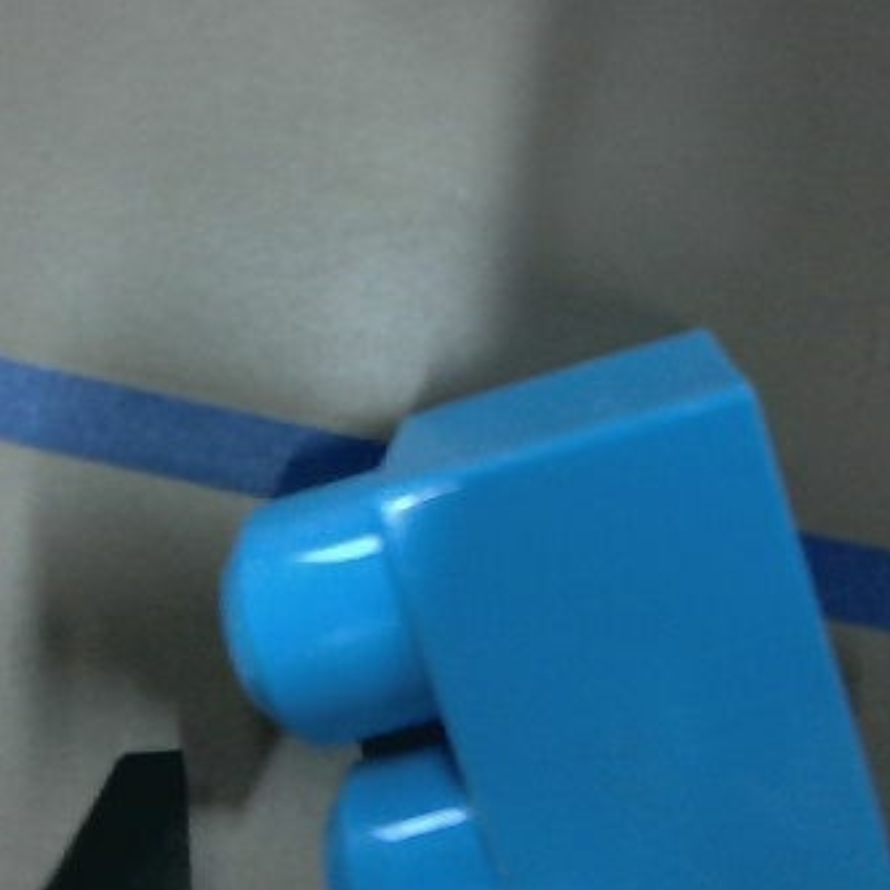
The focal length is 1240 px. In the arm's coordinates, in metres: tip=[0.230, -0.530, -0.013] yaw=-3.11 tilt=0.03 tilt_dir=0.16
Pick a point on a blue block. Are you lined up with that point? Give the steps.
Blue block: pixel (563, 576)
Where the gripper would land: (569, 765)
Offset right in the image: about -0.003 m
Offset up in the image: about 0.041 m
Image right, in the arm's axes = (cos(yaw), sin(yaw)) = (cos(-3.11), sin(-3.11)) = (-1.000, -0.032)
Image up, in the arm's axes = (-sin(yaw), cos(yaw)) = (0.032, -1.000)
Move = offset right * image right + offset up * image up = -0.003 * (-1.000, -0.032) + 0.041 * (0.032, -1.000) = (0.004, -0.041) m
Goal = tip + move = (0.230, -0.530) + (0.004, -0.041) = (0.234, -0.571) m
Distance to move = sqrt(0.004^2 + (-0.041)^2) = 0.041 m
Lined up (within 0.02 m)? 0.041 >= 0.02, so no
